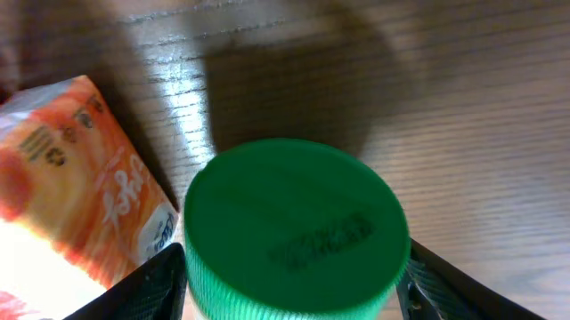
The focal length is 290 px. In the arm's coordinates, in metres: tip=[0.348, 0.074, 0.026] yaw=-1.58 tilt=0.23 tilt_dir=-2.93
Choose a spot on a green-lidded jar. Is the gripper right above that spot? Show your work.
Green-lidded jar: at (297, 236)
Spot straight below the gripper: (277, 183)
Error right in the image ≈ 0.004 m
Error up in the image ≈ 0.024 m (measured in the arm's xy plane; from this camera angle, the point appears below the landing spot)
Image right, in the arm's axes = (cos(yaw), sin(yaw)) = (cos(-1.58), sin(-1.58)) = (-0.009, -1.000)
Image up, in the arm's axes = (-sin(yaw), cos(yaw)) = (1.000, -0.009)
Move = error right * image right + error up * image up = 0.004 * (-0.009, -1.000) + 0.024 * (1.000, -0.009) = (0.024, -0.004) m
Target = tip + move = (0.348, 0.074) + (0.024, -0.004) = (0.372, 0.070) m
Length of the move = sqrt(0.024^2 + (-0.004)^2) = 0.024 m
Lined up (within 0.02 m)? 0.024 >= 0.02, so no
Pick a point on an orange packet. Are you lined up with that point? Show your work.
Orange packet: at (90, 214)
Spot straight below the gripper: (277, 183)
Error right in the image ≈ -0.051 m
Error up in the image ≈ 0.027 m (measured in the arm's xy plane; from this camera angle, the point appears below the landing spot)
Image right, in the arm's axes = (cos(yaw), sin(yaw)) = (cos(-1.58), sin(-1.58)) = (-0.009, -1.000)
Image up, in the arm's axes = (-sin(yaw), cos(yaw)) = (1.000, -0.009)
Move = error right * image right + error up * image up = -0.051 * (-0.009, -1.000) + 0.027 * (1.000, -0.009) = (0.027, 0.051) m
Target = tip + move = (0.348, 0.074) + (0.027, 0.051) = (0.375, 0.125) m
Length of the move = sqrt(0.027^2 + 0.051^2) = 0.058 m
Lined up (within 0.02 m)? 0.058 >= 0.02, so no
